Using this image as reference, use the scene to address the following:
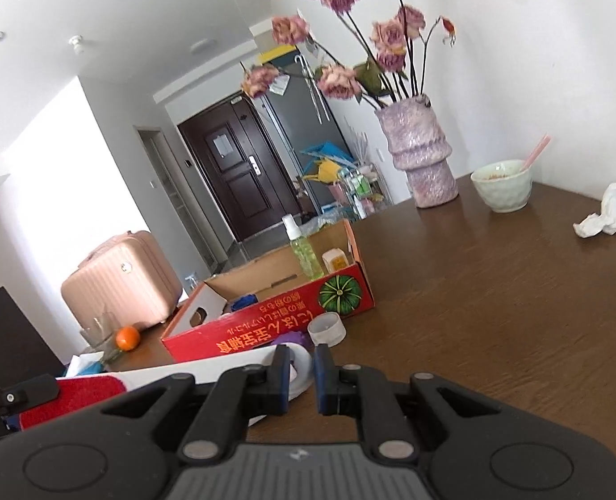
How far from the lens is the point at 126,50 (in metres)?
2.49

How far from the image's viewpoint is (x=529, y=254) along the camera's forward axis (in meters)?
0.37

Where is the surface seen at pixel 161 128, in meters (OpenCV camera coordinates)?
(-2.023, -1.727, 4.090)

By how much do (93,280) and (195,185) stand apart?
4127 millimetres

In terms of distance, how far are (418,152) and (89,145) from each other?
3.08 metres

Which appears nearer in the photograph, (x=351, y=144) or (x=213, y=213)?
(x=351, y=144)

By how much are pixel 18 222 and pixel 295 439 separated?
4.10 metres

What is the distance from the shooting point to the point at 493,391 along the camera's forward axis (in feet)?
0.76

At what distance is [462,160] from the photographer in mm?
911

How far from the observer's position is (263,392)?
87mm

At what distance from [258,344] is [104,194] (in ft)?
9.77

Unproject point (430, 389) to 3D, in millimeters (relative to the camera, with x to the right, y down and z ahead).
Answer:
(33, 36, 78)

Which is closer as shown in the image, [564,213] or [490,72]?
[564,213]

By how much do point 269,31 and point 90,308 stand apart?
12.352ft

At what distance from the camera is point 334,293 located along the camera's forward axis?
432 millimetres

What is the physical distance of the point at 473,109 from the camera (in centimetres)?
70.1

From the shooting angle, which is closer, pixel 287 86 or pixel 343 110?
pixel 343 110

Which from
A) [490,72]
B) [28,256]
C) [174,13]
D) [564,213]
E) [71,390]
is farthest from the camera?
[28,256]

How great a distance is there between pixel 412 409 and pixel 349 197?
235.3cm

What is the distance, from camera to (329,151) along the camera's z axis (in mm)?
2752

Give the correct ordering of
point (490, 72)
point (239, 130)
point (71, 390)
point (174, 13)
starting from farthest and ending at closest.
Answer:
point (239, 130) > point (174, 13) > point (490, 72) > point (71, 390)

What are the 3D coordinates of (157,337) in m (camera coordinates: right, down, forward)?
(-0.356, 0.203, 0.709)

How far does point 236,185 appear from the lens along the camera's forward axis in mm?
4946
